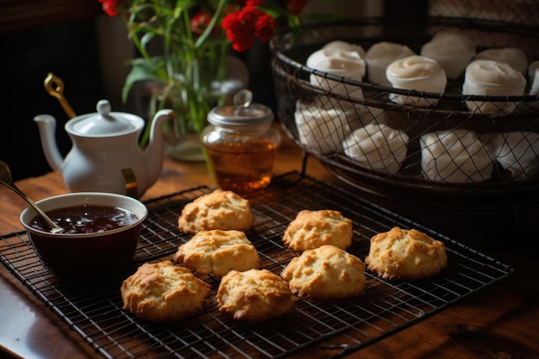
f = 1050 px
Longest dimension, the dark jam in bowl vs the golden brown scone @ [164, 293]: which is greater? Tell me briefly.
The dark jam in bowl, I'd say.
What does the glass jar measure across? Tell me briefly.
Approximately 0.082 m.
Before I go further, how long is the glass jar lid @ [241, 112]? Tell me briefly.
Looks like 0.068 m.
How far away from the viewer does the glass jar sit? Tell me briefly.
The camera is 1.119 m from the glass jar.
